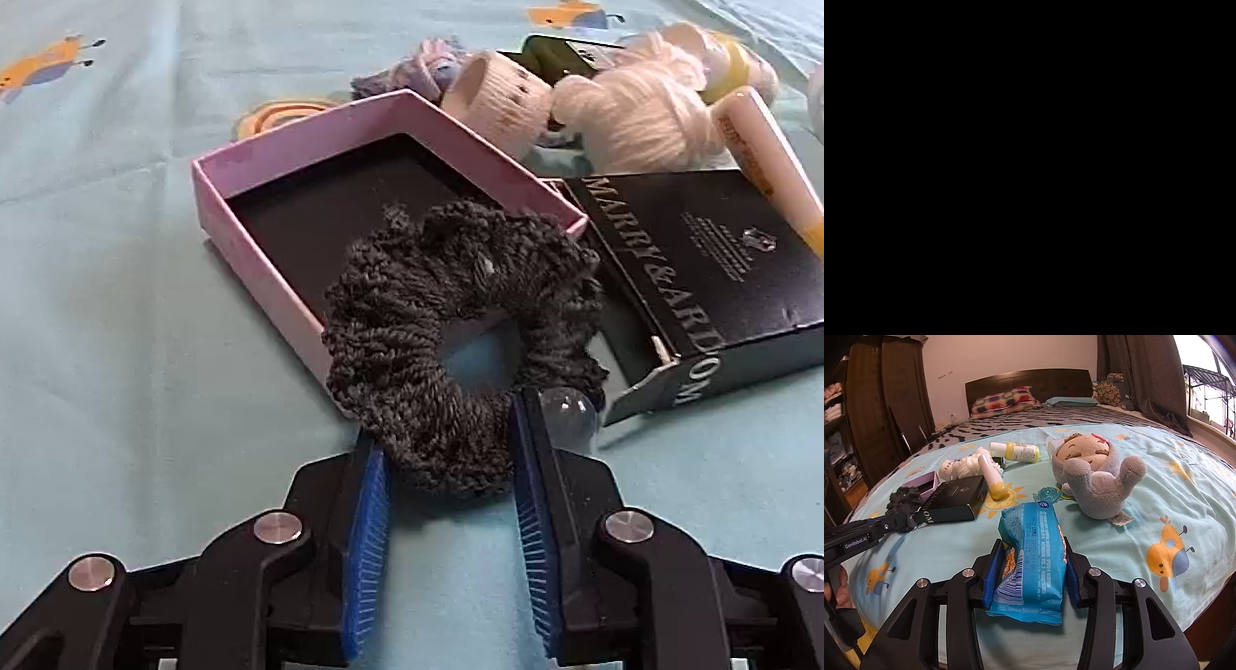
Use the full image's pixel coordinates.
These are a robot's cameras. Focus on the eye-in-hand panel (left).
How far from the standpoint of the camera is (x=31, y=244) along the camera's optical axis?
0.17 m

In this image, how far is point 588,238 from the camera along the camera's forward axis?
15.0 cm

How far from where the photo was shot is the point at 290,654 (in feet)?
0.23

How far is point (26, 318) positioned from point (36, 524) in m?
0.06

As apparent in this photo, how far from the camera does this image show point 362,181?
0.18 m

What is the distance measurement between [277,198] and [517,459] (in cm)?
10.5

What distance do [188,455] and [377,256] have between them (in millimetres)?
61

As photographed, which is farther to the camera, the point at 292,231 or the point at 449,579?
the point at 292,231

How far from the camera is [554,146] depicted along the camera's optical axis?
8.33 inches

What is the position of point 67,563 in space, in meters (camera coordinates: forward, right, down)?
(0.108, -0.072, 0.050)

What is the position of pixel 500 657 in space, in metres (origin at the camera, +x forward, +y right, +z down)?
(0.104, 0.015, 0.061)

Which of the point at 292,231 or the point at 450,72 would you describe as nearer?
the point at 292,231

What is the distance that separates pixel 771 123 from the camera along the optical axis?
0.541 feet

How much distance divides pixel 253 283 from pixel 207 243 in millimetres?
34

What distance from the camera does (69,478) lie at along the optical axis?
12.0cm

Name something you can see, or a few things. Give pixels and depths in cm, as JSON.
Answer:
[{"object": "light blue sheet", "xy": [55, 212], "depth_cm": 17.7}, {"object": "yellow-capped tube", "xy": [774, 162], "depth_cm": 16.5}, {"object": "dark grey knitted scrunchie", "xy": [463, 331], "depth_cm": 12.3}, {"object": "black box", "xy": [713, 263], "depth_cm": 14.4}, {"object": "pink box", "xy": [254, 202], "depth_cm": 16.6}]

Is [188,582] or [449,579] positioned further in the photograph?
[449,579]

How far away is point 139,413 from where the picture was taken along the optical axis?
13.3 cm
